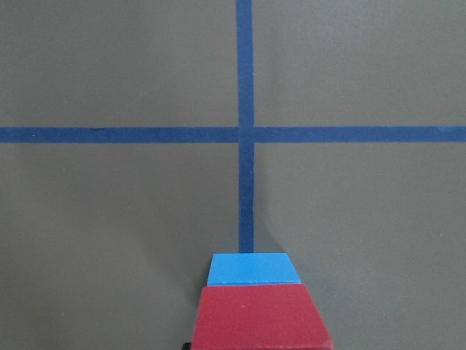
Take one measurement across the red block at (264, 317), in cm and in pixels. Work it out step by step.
Real span ≈ 5.1 cm
Edge pixels: (197, 317), (320, 317)
Span in pixels = 320 - 197 = 123 px
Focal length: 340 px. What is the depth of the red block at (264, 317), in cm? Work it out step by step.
Distance = focal length * real span / span in pixels = 340 * 5.1 / 123 = 14.1 cm
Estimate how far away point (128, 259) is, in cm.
22.5
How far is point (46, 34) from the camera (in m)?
0.214
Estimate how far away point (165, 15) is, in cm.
21.2
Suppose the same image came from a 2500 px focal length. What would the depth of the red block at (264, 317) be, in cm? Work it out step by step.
Distance = focal length * real span / span in pixels = 2500 * 5.1 / 123 = 103.7 cm
